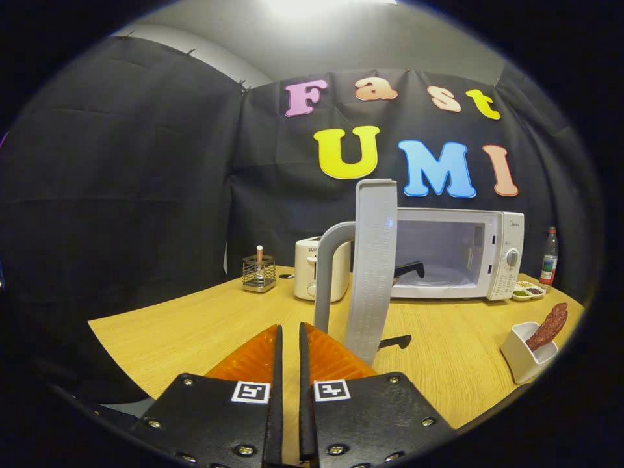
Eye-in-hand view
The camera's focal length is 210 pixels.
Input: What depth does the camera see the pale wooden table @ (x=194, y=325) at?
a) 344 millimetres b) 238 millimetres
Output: a
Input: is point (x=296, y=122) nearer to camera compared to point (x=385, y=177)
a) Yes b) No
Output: b
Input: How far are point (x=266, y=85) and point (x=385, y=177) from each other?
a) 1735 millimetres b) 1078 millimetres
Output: b
